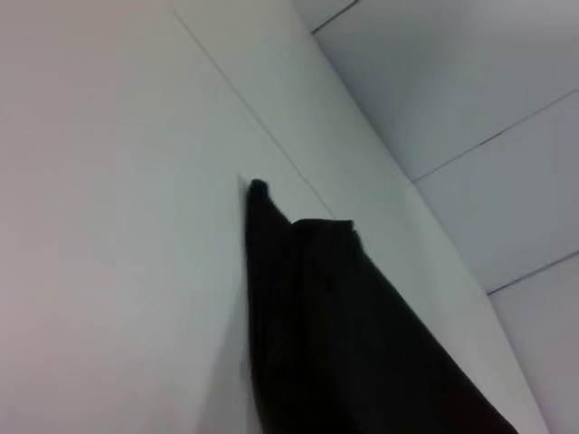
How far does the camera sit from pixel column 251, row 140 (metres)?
Pixel column 251, row 140 sits about 0.413 metres away.

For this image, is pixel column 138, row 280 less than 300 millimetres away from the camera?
Yep.

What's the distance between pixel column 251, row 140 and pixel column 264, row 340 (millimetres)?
That's roughly 191 millimetres.

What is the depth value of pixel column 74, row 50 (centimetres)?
It's roughly 25.5 centimetres from the lens.

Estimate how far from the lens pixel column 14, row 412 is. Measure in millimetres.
I'd say 140 millimetres.

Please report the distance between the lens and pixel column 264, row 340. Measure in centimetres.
I'd say 26.4 centimetres.

